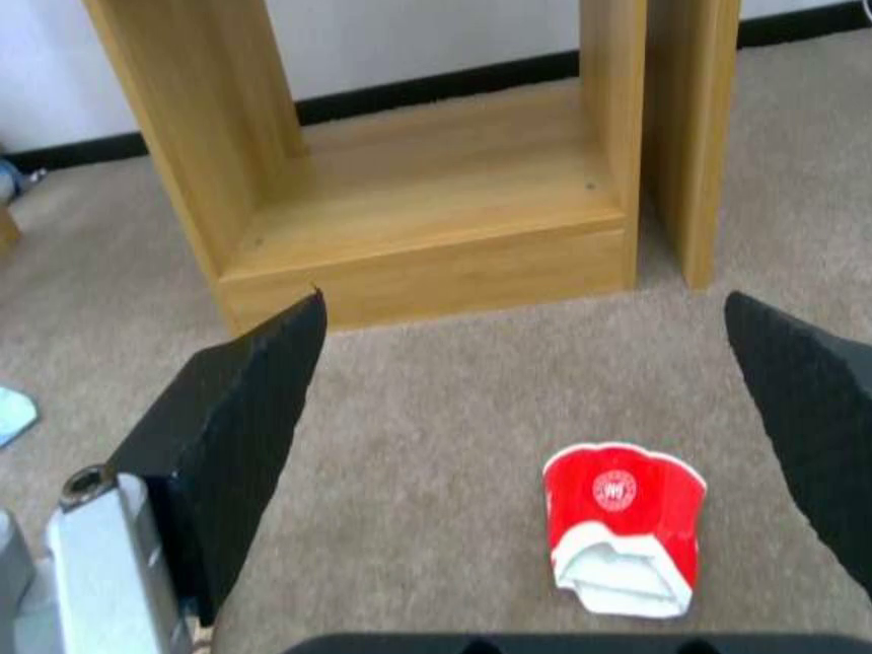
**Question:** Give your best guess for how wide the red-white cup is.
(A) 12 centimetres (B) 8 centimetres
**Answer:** (A)

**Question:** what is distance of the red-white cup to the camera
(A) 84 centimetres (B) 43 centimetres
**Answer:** (B)

